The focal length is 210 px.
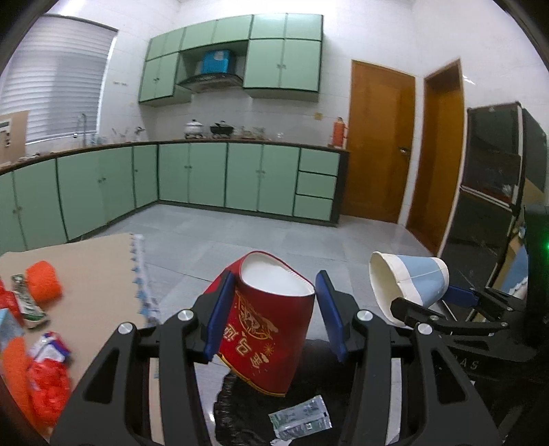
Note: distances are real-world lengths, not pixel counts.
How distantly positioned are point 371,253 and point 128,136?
3046 millimetres

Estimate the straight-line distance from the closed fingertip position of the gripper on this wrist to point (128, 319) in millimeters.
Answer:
227

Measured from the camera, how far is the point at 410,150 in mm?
2155

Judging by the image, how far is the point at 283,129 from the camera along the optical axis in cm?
233.3

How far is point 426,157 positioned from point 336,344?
9.055 ft

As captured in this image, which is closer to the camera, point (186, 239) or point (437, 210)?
point (186, 239)

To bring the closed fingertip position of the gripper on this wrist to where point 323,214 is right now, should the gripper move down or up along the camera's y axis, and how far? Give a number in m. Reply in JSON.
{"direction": "up", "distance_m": 0.139}

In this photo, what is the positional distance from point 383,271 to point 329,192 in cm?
185.3

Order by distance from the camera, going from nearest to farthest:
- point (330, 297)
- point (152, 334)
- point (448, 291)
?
point (152, 334) < point (330, 297) < point (448, 291)

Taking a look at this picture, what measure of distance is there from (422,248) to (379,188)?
3.134ft

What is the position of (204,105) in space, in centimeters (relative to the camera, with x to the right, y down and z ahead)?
(-95.9, -158.5, 234.8)

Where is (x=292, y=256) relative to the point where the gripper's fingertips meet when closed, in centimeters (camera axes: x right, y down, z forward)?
(10.4, 18.5, 132.9)

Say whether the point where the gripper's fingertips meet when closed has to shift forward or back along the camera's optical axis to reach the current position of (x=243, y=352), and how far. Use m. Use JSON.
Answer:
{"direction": "back", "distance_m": 0.020}

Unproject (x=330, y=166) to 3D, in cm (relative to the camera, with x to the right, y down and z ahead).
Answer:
(49.4, -55.0, 187.6)

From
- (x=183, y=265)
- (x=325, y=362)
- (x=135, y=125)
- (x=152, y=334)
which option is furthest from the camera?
(x=135, y=125)

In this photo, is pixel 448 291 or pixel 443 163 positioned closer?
pixel 448 291

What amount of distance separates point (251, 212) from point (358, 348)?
7.010 ft

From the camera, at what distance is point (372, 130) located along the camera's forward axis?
217.7cm

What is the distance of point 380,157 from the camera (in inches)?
89.43

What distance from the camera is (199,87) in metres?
2.090

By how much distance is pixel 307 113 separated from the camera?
7.301 feet

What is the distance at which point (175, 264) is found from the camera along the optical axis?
119.7 cm

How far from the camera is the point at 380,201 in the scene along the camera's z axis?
244.5cm

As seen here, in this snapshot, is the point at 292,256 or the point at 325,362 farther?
the point at 292,256

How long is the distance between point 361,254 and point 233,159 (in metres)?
1.476

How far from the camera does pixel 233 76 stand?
5.869 ft

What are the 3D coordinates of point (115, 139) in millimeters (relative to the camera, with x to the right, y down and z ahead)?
(-1949, -1026, 1823)
